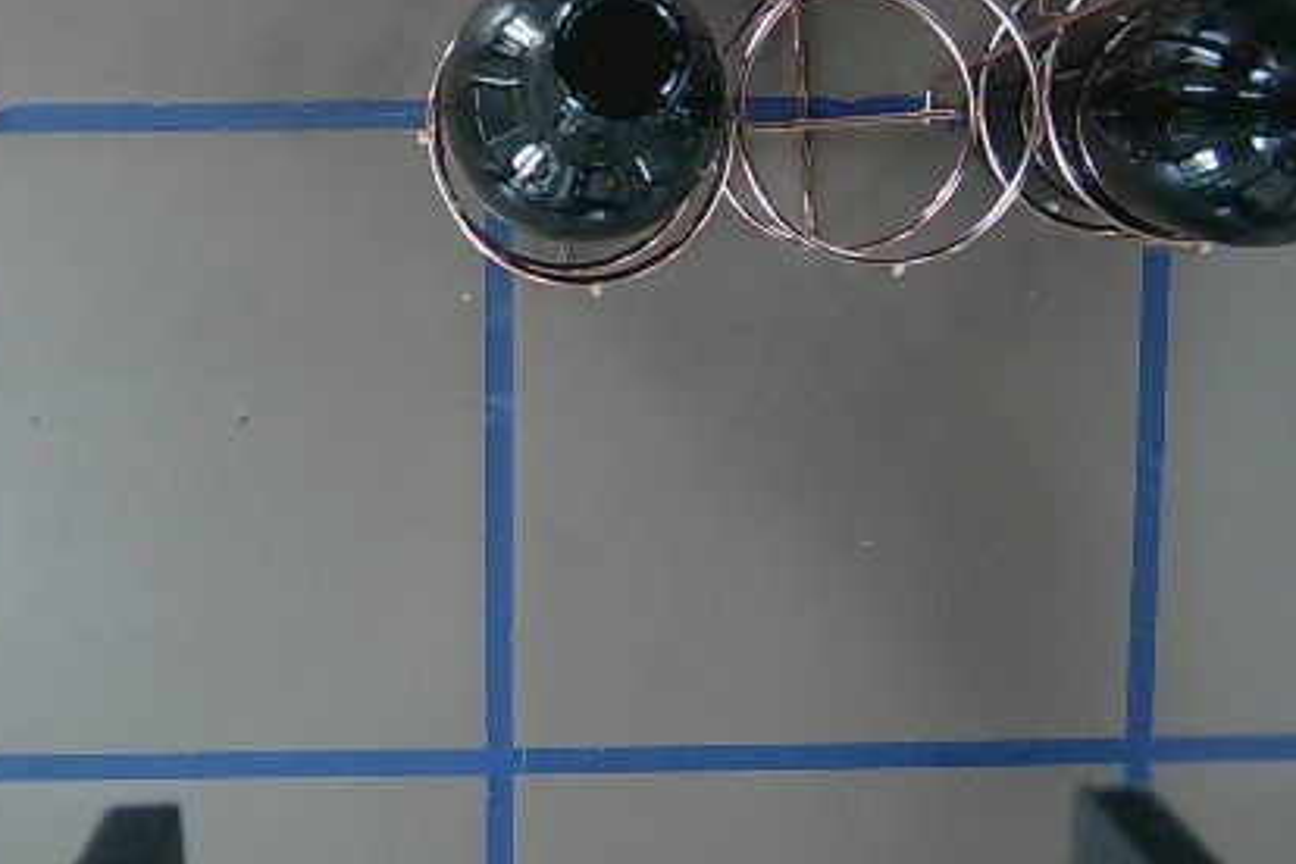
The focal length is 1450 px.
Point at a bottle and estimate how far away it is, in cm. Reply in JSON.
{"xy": [583, 79], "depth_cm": 26.3}
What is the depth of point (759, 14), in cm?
49.1
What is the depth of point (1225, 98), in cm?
35.1
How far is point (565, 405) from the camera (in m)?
0.528
